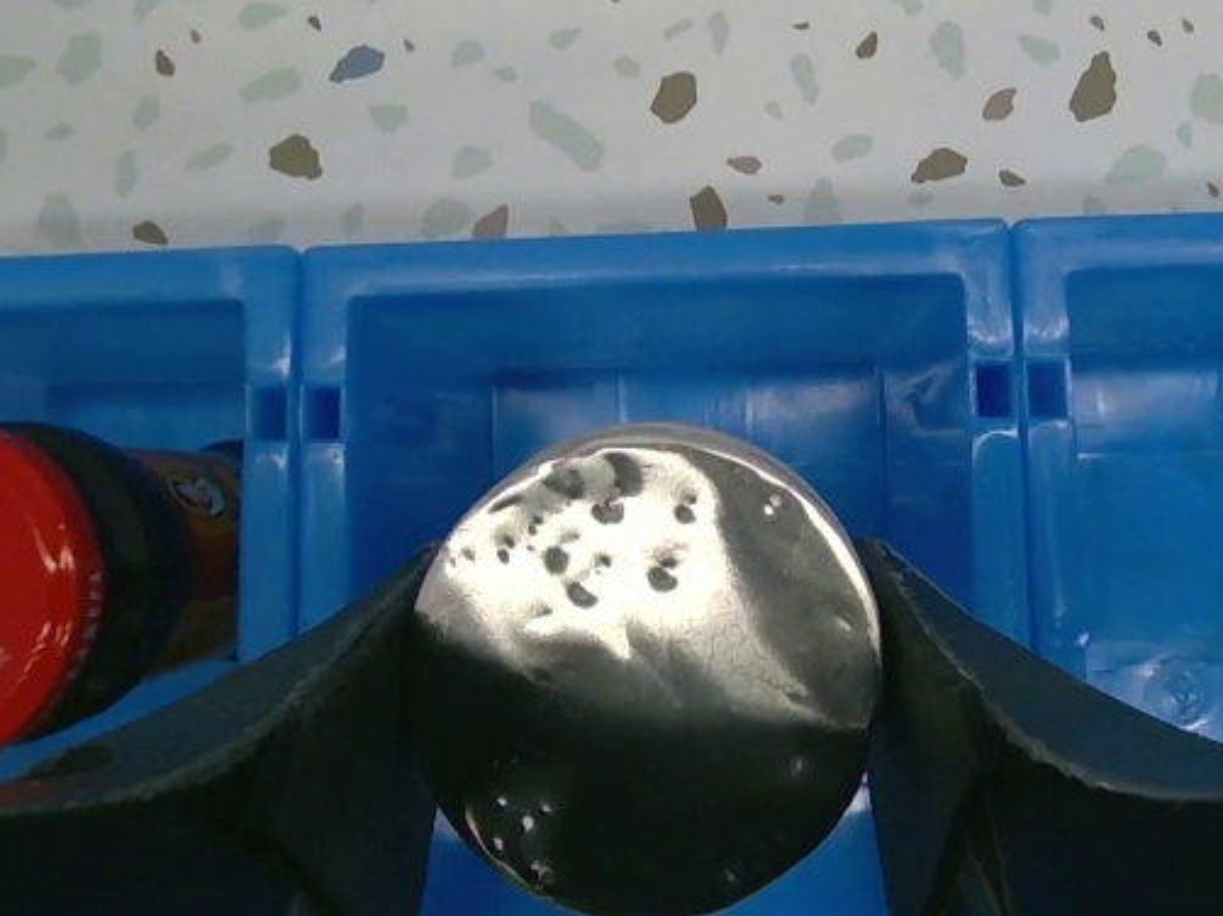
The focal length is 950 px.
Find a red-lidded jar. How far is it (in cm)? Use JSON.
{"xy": [76, 554], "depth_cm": 17.5}
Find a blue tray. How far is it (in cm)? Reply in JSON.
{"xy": [851, 352], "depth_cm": 28.2}
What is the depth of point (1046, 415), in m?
0.196
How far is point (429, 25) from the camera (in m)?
0.325
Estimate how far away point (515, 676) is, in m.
0.110
